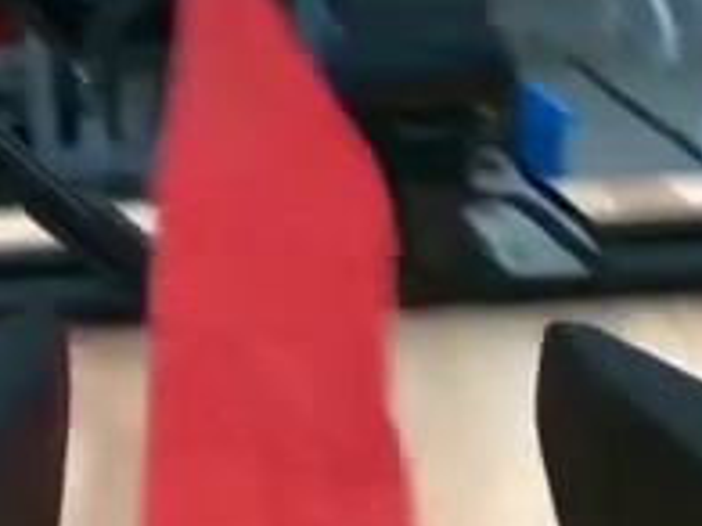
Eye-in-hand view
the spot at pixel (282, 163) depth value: 0.114 metres
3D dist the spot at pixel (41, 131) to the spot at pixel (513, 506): 2.109 metres
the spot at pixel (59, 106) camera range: 2.415 metres
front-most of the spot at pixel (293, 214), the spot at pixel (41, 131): the spot at pixel (293, 214)
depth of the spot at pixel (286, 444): 0.116 metres
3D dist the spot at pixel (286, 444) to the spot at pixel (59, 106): 2.407 metres
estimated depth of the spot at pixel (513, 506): 0.431 metres
